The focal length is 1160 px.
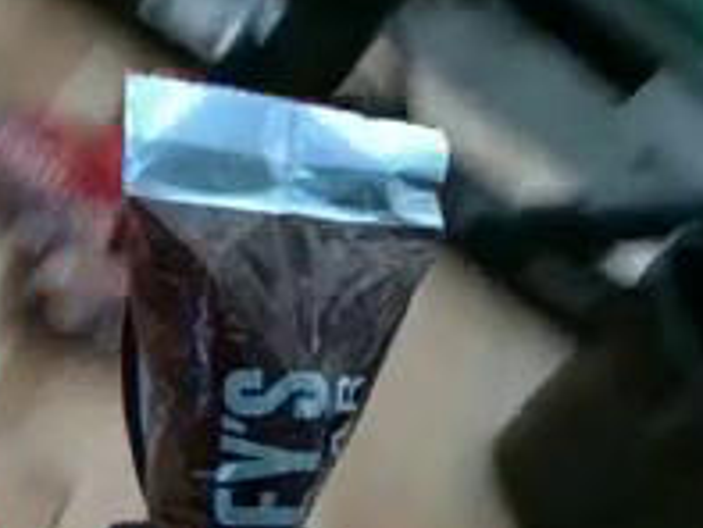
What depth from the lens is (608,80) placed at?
957 millimetres

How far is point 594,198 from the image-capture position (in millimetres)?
640

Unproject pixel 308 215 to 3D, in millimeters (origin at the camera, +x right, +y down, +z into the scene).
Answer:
(-3, -3, 84)

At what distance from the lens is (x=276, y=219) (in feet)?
0.276

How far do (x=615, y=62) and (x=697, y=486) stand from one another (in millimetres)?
538

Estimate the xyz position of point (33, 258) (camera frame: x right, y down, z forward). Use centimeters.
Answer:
(-12.2, -0.3, 43.5)

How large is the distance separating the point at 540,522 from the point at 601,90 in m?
0.522

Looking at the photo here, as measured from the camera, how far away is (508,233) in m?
0.644

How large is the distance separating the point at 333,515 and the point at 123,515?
100 mm

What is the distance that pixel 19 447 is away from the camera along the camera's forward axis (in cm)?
37.6

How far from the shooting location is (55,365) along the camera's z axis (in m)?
0.413

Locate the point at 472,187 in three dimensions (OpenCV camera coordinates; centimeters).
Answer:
(6.3, -4.1, 67.5)

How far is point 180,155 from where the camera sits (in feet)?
0.277

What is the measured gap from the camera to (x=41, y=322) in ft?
1.370

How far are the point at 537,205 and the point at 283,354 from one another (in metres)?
0.570

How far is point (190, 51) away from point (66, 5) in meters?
0.068

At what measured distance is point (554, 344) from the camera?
658 millimetres
